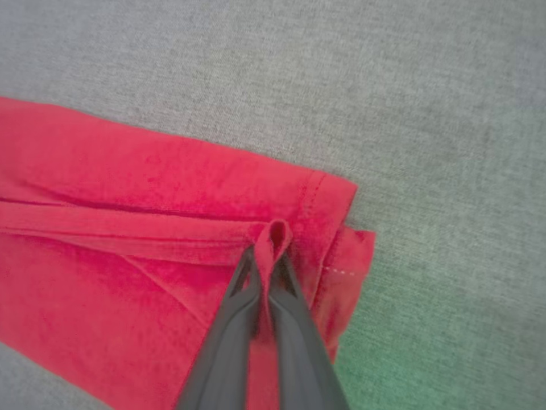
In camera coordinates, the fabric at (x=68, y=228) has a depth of 130 millimetres.
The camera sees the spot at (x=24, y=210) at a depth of 136 millimetres.
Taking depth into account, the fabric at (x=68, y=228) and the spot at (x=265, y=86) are 120 millimetres apart.
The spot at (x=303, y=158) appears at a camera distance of 128 millimetres.
